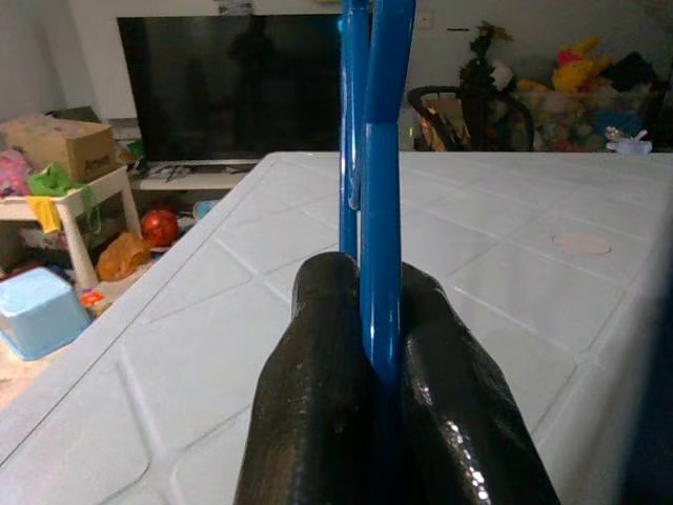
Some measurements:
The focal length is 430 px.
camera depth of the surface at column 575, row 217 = 18.7 inches
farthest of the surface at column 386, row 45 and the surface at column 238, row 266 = the surface at column 238, row 266
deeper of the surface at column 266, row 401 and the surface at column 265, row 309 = the surface at column 265, row 309
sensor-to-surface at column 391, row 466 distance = 2.5 inches
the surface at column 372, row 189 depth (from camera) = 3.0 inches
